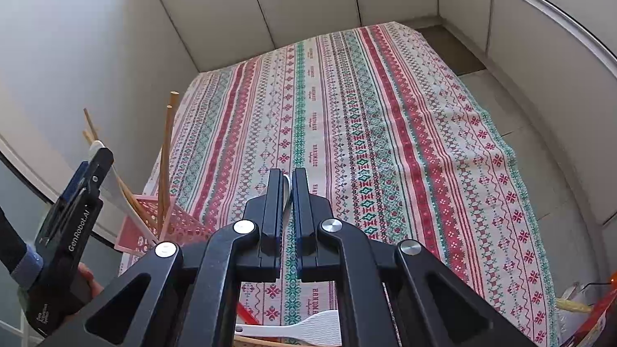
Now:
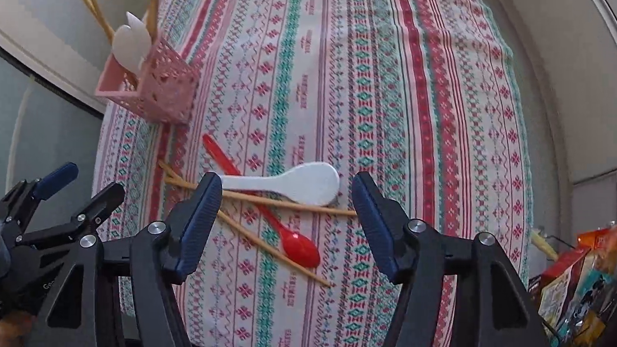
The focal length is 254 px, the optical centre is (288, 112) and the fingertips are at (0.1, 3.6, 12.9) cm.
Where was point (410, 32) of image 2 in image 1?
[412, 169]
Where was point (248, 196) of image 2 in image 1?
[268, 342]
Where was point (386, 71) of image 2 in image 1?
[392, 216]
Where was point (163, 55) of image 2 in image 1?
[177, 217]
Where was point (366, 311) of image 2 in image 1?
out of view
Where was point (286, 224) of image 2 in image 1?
out of view
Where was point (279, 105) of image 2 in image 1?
[292, 261]
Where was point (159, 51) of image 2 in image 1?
[173, 214]
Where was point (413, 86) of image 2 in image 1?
[418, 224]
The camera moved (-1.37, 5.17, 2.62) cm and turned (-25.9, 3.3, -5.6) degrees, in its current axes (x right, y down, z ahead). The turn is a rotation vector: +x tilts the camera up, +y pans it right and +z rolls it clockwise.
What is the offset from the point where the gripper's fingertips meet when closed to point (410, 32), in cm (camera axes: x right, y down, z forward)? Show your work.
Match in image 1: (412, 169)
Lens distortion: too large to triangulate
Depth by eye ≈ 28.8 cm
Right of the camera ≈ 15.7 cm
Down from the camera ≈ -10.2 cm
Offset = (right, down, depth) − fingertips = (15.7, -10.2, 28.8) − (0.1, 3.6, 12.9) = (15.6, -13.8, 15.9) cm
Between the fingers? no
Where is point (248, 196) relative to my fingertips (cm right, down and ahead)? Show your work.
Match in image 1: (268, 342)
Lens distortion: too large to triangulate
Depth by eye ≈ 25.1 cm
Right of the camera ≈ -4.2 cm
Down from the camera ≈ 8.8 cm
Offset = (right, down, depth) − fingertips = (-4.2, 8.8, 25.1) − (0.1, 3.6, 12.9) = (-4.3, 5.2, 12.2) cm
Between the fingers? no
